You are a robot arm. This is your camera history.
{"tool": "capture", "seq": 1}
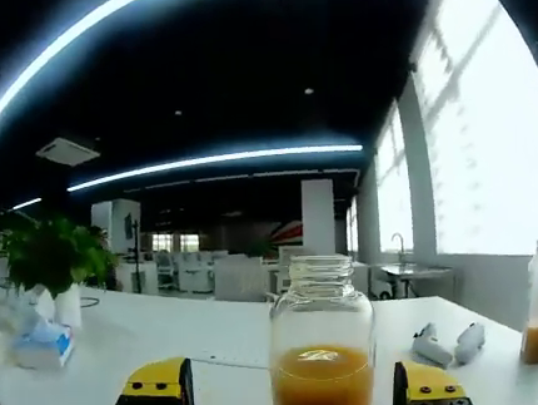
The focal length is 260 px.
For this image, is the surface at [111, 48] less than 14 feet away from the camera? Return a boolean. true
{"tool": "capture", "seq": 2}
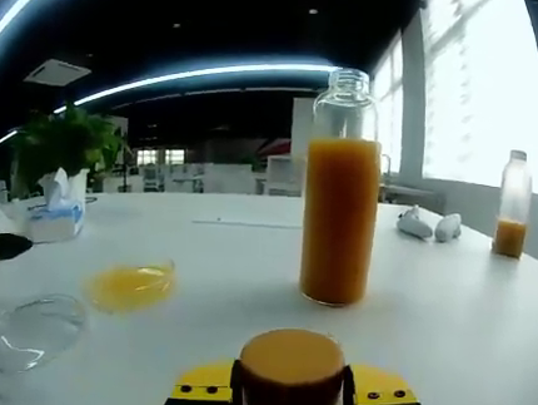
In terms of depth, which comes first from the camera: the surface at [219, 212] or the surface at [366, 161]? the surface at [366, 161]
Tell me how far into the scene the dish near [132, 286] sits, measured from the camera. 0.8 feet
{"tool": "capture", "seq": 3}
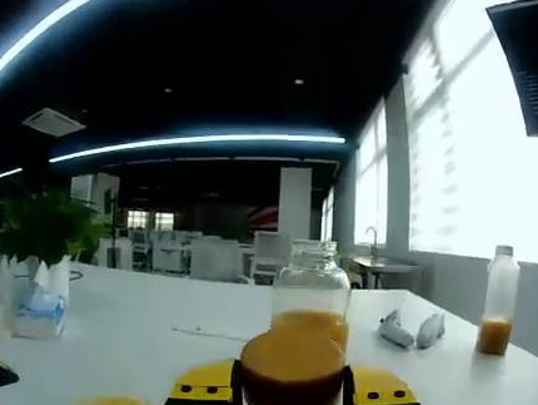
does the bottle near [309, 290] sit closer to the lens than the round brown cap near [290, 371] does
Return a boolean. false
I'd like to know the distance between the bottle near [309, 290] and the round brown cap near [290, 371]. 0.4 feet
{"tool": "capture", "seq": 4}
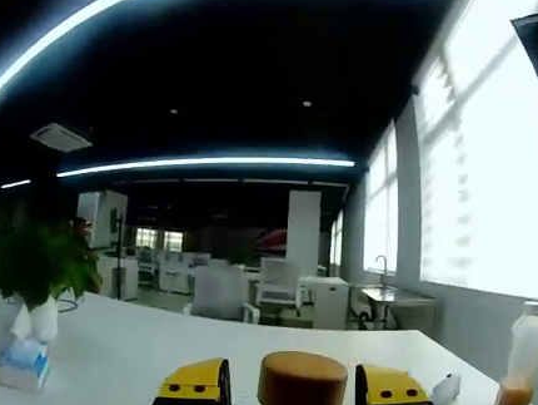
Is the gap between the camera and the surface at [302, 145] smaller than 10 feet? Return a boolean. false
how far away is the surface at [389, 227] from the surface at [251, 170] 9.4 feet
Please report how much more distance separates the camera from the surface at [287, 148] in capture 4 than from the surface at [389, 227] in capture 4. 4.5 feet
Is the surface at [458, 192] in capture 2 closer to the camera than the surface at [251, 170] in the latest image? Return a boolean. true
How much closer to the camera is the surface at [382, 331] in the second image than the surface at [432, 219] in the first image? 5.9 feet
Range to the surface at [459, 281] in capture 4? 4.2 feet
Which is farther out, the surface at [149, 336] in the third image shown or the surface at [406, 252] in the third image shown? the surface at [406, 252] in the third image shown
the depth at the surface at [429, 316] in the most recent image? 5.0 feet
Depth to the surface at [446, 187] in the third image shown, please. 4.9 feet
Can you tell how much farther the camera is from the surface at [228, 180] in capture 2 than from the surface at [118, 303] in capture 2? 8.8 feet
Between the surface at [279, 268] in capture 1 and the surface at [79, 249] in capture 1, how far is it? 8.8 feet
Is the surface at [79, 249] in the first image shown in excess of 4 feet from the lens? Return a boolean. false
